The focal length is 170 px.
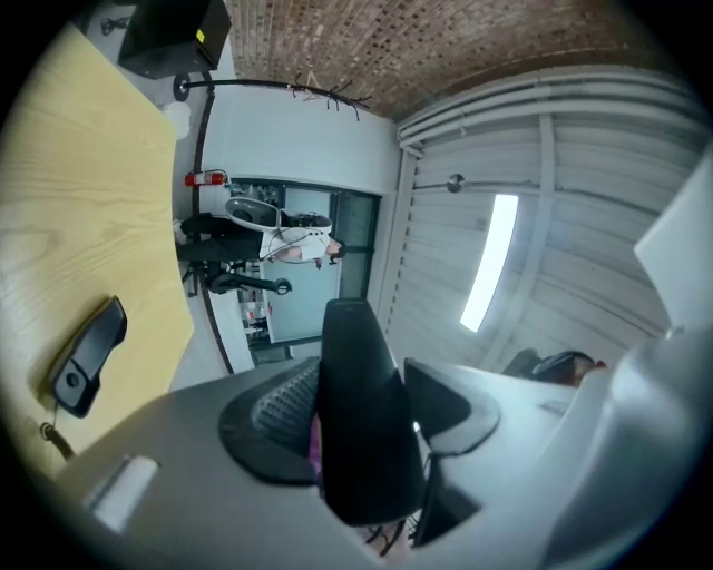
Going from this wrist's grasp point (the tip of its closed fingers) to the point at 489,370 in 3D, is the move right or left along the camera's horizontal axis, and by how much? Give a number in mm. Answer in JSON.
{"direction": "right", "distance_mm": 1289}

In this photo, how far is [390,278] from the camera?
9.350ft

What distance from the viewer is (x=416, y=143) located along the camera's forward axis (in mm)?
2026

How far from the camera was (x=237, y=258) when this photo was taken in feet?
3.970

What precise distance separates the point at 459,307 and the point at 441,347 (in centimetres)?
63.4

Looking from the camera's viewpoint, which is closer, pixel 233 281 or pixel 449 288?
pixel 233 281

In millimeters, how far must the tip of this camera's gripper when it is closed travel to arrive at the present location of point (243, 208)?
1556

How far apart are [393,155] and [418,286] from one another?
206.1 centimetres

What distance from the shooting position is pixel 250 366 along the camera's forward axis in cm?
244.3

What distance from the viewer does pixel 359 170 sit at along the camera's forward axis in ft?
6.885

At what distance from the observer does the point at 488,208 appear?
1437mm

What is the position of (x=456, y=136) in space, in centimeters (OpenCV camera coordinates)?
(126.2, -180.6, 158.2)

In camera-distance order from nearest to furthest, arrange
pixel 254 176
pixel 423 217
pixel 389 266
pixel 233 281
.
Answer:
pixel 233 281 < pixel 254 176 < pixel 423 217 < pixel 389 266

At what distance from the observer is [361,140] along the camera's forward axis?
1.934 meters

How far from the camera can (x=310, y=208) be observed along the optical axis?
7.509 ft

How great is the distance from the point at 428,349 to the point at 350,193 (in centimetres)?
262.7

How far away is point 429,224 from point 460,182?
0.917m

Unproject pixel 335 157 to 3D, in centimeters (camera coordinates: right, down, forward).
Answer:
(-28.6, -155.0, 189.7)

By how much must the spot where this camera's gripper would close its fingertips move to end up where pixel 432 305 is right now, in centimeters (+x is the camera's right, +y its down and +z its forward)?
(103.8, 35.4, 209.2)

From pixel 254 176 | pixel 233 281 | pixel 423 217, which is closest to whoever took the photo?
pixel 233 281

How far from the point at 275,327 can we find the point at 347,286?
144.9 centimetres

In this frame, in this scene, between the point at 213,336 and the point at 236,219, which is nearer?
the point at 236,219

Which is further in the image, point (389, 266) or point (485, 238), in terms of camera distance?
point (389, 266)

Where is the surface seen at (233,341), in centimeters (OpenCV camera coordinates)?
(-196.2, 102.4, 218.3)

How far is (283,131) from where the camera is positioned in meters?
1.512

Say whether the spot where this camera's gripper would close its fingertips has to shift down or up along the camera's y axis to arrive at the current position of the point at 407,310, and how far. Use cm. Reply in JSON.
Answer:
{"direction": "down", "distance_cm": 50.3}

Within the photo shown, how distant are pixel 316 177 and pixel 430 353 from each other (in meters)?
2.869
